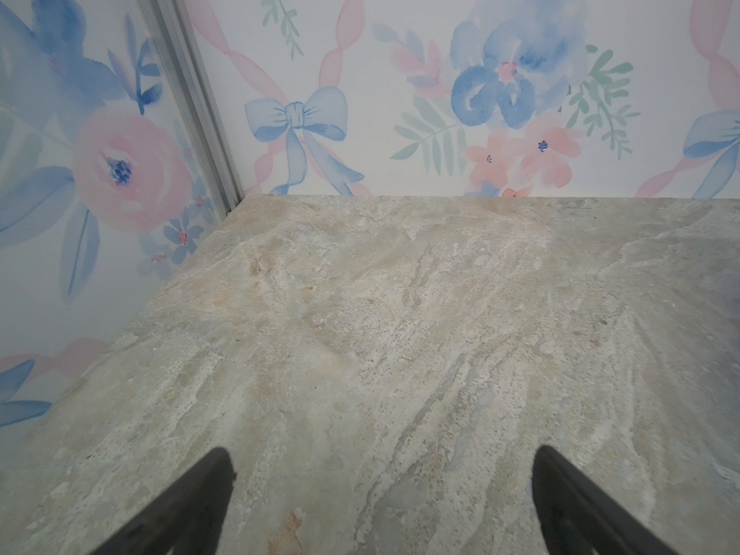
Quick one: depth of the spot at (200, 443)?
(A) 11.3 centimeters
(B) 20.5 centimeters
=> B
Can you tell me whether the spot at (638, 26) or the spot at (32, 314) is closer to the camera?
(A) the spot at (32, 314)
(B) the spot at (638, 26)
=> A
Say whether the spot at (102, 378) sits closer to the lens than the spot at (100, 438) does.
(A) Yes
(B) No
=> B
